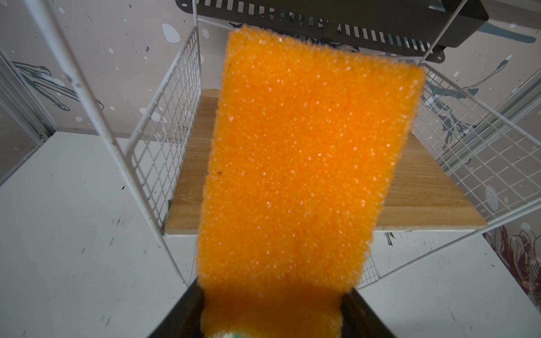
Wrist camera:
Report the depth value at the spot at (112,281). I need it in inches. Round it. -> 12
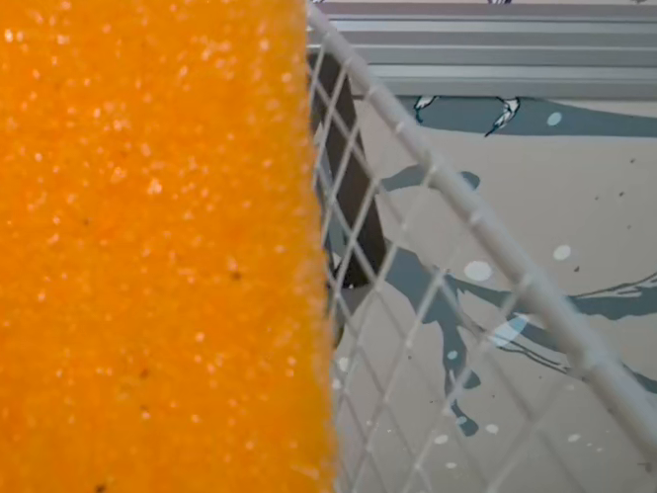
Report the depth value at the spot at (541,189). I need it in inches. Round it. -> 20
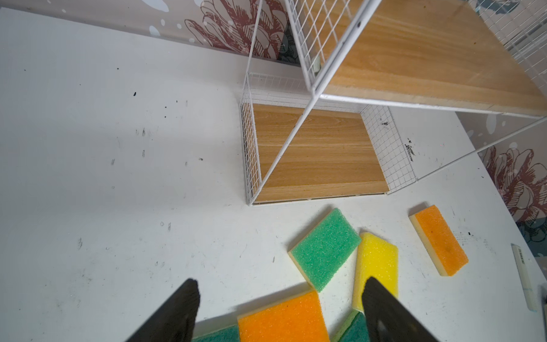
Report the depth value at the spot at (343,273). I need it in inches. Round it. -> 13
